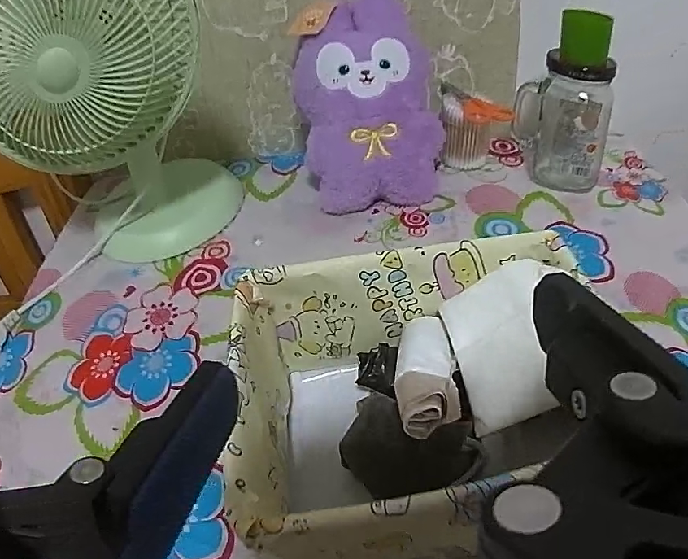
[request] Please tell me whether the spot at pixel (667, 70) or the beige rolled sock located at (428, 393) is farther from the camera.
[reply] The spot at pixel (667, 70) sits farther back.
[request] What's the camera's distance to the spot at pixel (643, 311)?
[reply] Roughly 0.355 m from the viewpoint.
[request] Check the photo: how much farther is the spot at pixel (640, 8) than the spot at pixel (118, 72)?
[reply] I'd say 0.156 m.
